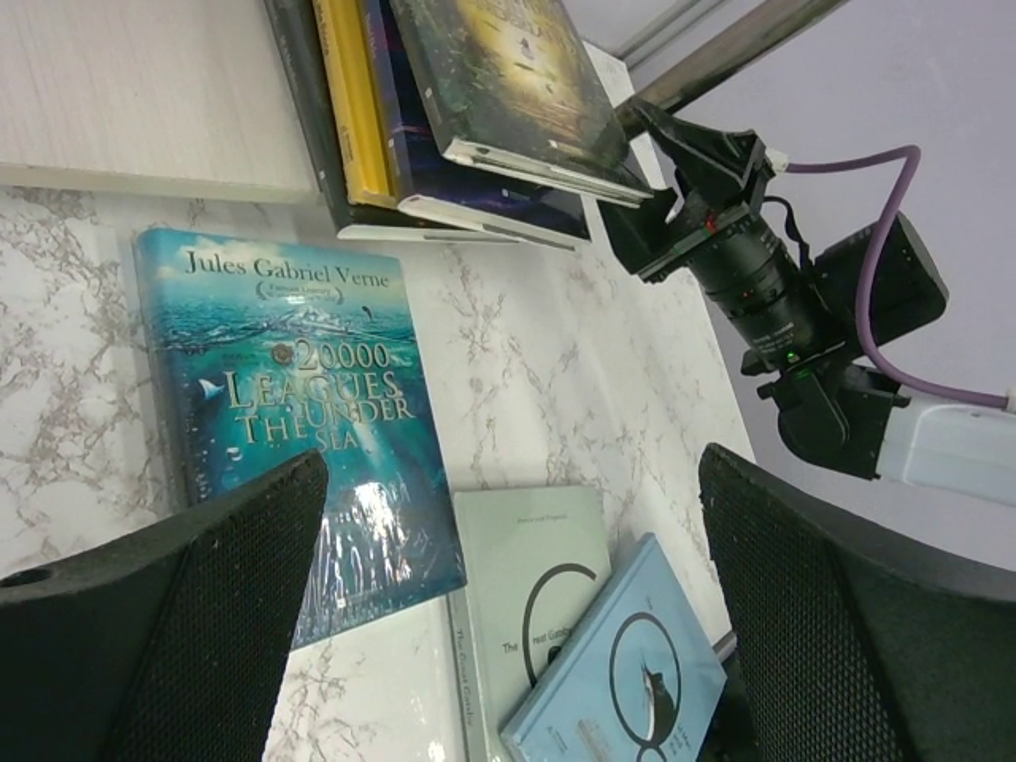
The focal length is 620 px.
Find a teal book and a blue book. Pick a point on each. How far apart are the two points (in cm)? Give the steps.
Teal book: pixel (283, 353), depth ≈ 33.4 cm
Blue book: pixel (632, 686), depth ≈ 44.3 cm
Difference across the image ≈ 31.3 cm
Depth difference = 44.3 - 33.4 = 10.9 cm
Total distance = sqrt(difference across the image^2 + depth difference^2) = sqrt(31.3^2 + 10.9^2) = 33.1 cm
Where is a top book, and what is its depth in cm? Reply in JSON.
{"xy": [516, 102], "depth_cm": 32.2}
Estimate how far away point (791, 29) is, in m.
0.33
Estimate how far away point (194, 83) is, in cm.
30.0
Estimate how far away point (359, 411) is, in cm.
35.7
